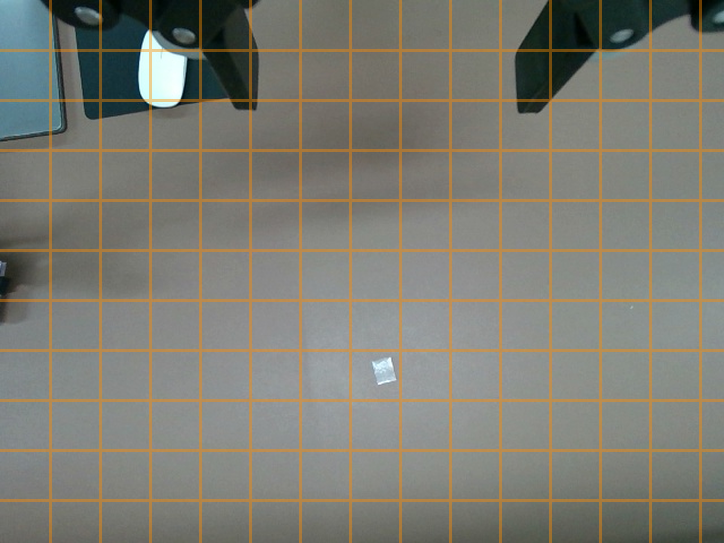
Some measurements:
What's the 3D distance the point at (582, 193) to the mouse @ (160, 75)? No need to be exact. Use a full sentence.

A straight line from the point at (582, 193) to the mouse @ (160, 75) would be 57 cm long.

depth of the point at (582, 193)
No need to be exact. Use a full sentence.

The depth of the point at (582, 193) is 56 cm.

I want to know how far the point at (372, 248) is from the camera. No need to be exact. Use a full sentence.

From where the picture was taken, the point at (372, 248) is about 56 cm away.

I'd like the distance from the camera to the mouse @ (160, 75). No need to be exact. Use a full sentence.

The distance from the camera to the mouse @ (160, 75) comes out to 56 cm.

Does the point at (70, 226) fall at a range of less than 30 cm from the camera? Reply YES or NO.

NO

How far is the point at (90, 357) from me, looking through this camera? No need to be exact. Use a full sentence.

From the lens, the point at (90, 357) is about 55 cm away.

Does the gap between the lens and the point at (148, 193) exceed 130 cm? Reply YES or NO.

NO

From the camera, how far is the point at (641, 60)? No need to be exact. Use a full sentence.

The camera sees the point at (641, 60) at a depth of 58 cm.

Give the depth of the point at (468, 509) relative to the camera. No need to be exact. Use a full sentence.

Measured from the camera, the point at (468, 509) is 53 cm away.

